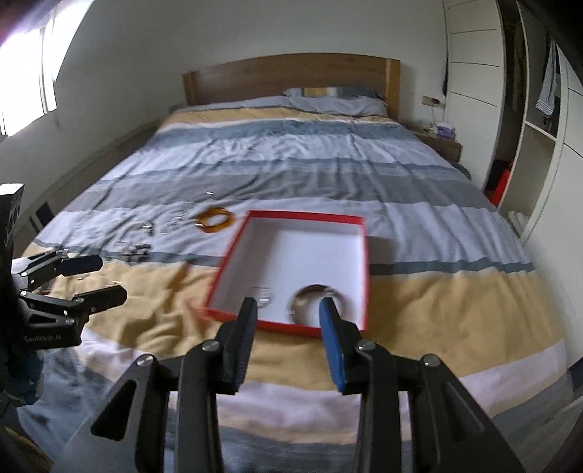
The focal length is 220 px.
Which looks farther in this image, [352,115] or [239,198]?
[352,115]

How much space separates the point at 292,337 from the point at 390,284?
164 millimetres

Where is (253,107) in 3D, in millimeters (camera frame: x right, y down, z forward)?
(-243, -959, 1326)

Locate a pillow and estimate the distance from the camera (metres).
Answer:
(335, 99), 1.325 metres

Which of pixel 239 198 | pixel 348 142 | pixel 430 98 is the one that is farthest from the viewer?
pixel 430 98

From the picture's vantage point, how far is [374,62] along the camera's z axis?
1.227 meters

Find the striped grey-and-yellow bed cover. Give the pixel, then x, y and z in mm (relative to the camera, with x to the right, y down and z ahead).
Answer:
[292, 159], at (13, -272, 677)

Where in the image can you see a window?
(25, 83)

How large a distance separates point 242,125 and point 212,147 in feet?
1.283

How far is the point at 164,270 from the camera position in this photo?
354 mm

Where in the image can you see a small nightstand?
[443, 143]

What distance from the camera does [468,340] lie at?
21.2 centimetres

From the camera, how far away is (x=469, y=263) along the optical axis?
301 mm

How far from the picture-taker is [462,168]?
125.0cm

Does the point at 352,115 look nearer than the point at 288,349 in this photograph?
No

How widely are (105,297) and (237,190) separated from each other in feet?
1.470

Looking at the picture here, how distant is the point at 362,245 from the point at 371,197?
188mm

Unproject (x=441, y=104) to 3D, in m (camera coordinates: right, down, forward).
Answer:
(1.356, -1.246, 1.337)

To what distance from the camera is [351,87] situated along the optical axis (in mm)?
1375

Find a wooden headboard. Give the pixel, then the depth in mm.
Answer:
(292, 76), 1413 mm

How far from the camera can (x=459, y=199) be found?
44.7 centimetres

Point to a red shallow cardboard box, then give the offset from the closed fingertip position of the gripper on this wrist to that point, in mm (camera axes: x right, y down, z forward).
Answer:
[359, 221], offset (121, -77, 240)

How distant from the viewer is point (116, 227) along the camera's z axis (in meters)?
0.464
